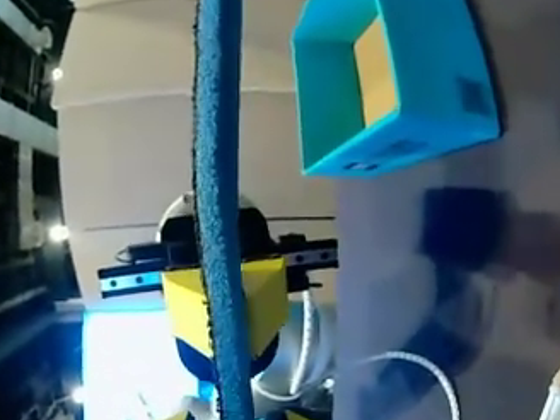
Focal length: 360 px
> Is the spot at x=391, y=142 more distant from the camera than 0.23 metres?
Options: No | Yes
Yes
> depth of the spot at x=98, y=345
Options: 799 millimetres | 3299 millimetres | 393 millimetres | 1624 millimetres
1624 millimetres
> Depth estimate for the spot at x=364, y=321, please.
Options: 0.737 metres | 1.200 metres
0.737 metres
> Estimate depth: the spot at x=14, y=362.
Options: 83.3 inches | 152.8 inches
152.8 inches
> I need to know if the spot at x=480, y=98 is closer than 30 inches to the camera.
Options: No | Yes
Yes
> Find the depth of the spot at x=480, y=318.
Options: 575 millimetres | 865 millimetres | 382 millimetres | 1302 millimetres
382 millimetres
